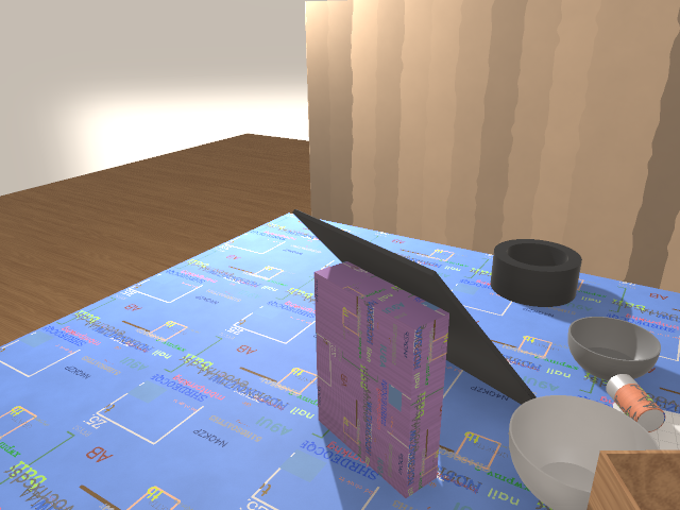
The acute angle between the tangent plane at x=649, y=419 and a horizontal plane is 90°.
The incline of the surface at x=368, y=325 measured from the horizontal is 90°.
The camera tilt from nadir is 67°.
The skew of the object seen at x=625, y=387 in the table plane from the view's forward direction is 4°.
